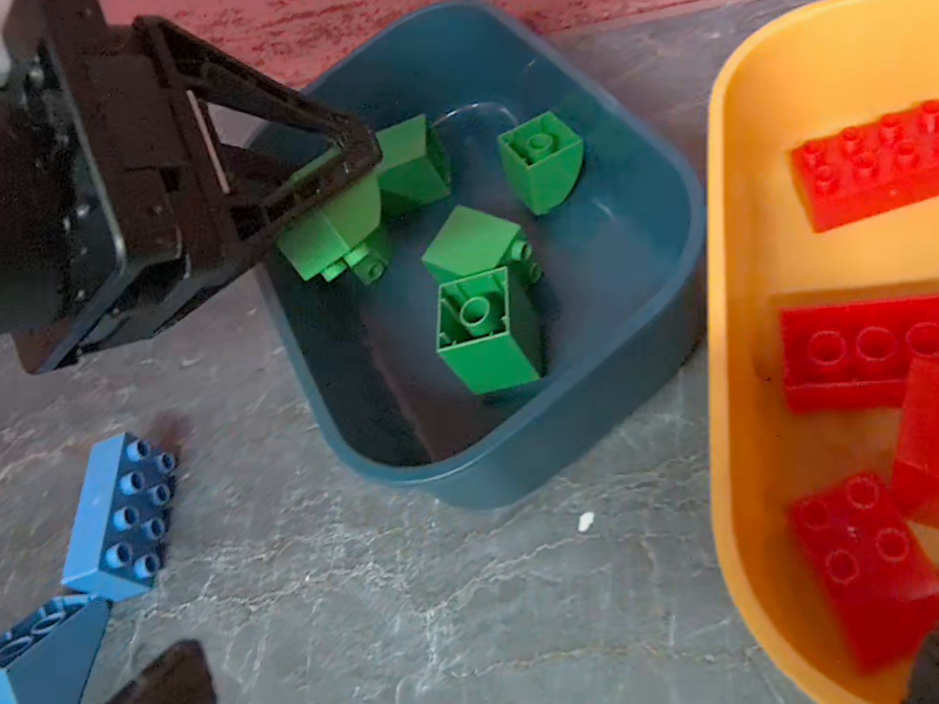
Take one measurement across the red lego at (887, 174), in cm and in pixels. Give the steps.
True size ≈ 3.6 cm
Edge pixels: (870, 122), (898, 206)
Size in the image = sqrt((898 - 870)^2 + (206 - 122)^2) = 89 px
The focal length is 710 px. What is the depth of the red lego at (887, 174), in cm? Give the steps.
Depth = focal length * true size / size in the image = 710 * 3.6 / 89 = 28.7 cm
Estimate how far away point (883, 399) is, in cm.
24.5
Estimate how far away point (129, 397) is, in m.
0.400
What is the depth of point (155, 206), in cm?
16.0
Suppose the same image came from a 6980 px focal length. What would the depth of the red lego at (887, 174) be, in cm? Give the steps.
Depth = focal length * true size / size in the image = 6980 * 3.6 / 89 = 282.3 cm
